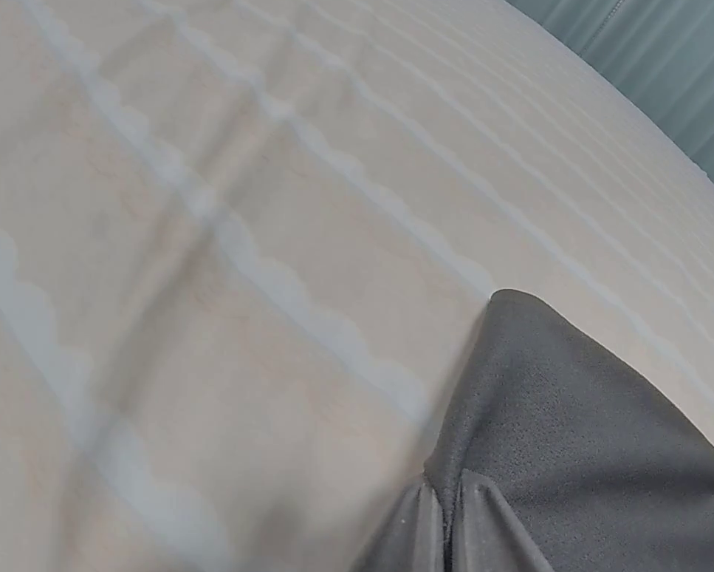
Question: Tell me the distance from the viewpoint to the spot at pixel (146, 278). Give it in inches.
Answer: around 5.0 in

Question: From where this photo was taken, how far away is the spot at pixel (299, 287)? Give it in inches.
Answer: around 5.8 in

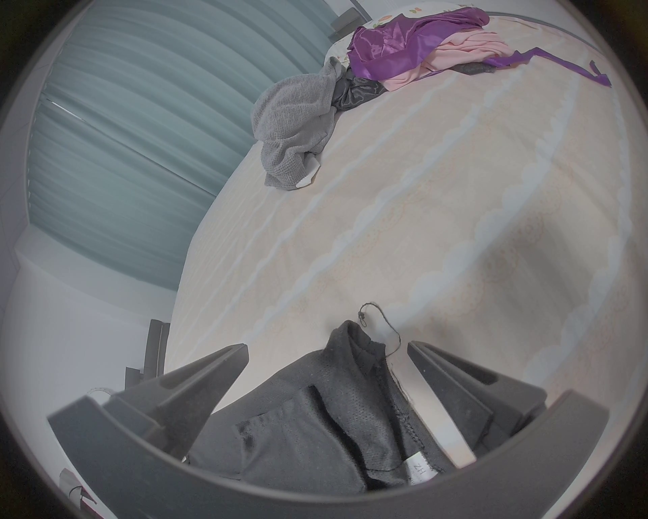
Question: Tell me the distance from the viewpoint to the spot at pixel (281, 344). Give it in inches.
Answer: around 6.2 in

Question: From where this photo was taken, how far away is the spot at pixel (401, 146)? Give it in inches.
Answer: around 5.8 in

